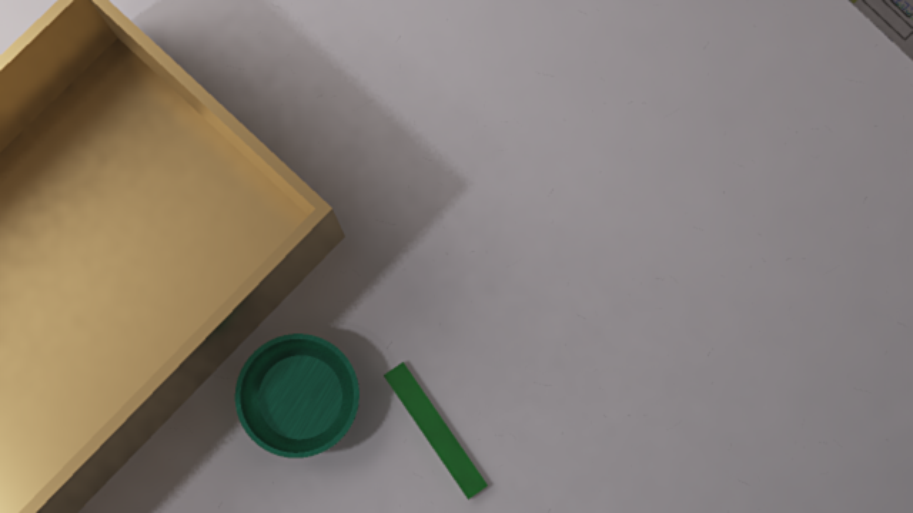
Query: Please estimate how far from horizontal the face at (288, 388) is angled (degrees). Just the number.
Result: 0
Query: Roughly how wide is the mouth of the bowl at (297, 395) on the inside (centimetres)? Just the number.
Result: 8.6
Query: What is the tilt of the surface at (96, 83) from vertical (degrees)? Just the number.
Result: 90
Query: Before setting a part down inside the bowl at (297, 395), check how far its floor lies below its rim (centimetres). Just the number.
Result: 2.1
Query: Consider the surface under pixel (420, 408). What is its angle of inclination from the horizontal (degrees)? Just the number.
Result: 0
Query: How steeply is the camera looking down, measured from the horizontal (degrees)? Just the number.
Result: 80
